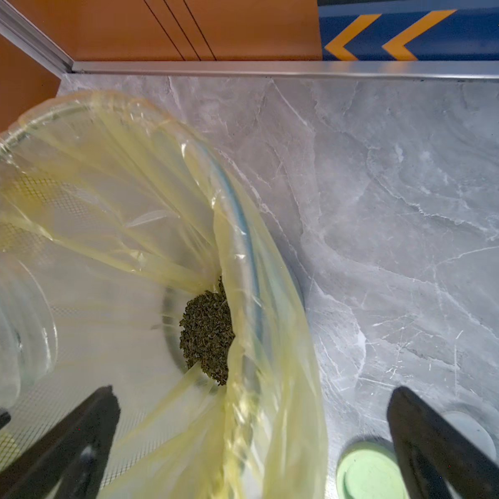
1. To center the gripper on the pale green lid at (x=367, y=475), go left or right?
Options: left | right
right
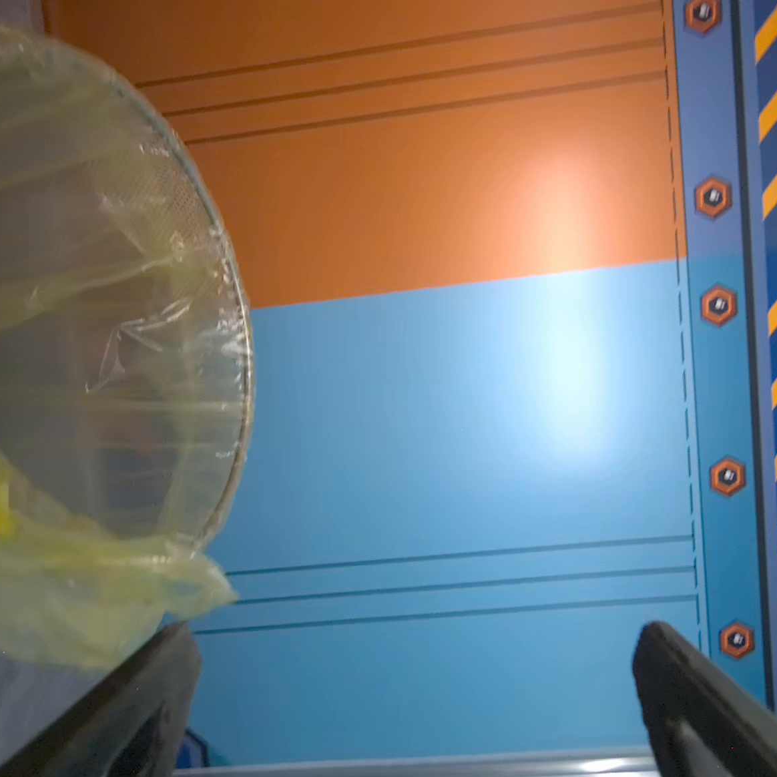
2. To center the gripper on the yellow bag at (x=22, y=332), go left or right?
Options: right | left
left
